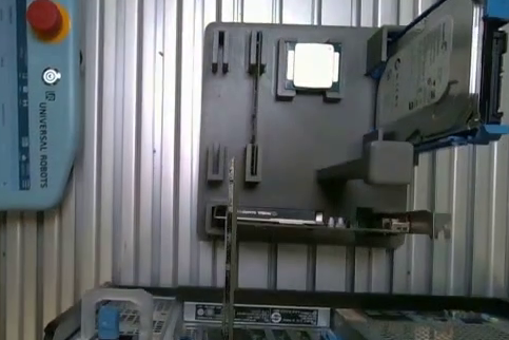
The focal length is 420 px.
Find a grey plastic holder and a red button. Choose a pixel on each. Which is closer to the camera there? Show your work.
Grey plastic holder: at (139, 298), depth ≈ 28.8 cm
Red button: at (43, 16), depth ≈ 36.3 cm
Compare the depths: 28.8 < 36.3
Closer to the camera: grey plastic holder
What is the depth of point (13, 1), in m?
0.388
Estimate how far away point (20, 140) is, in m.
0.393
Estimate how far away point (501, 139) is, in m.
0.416
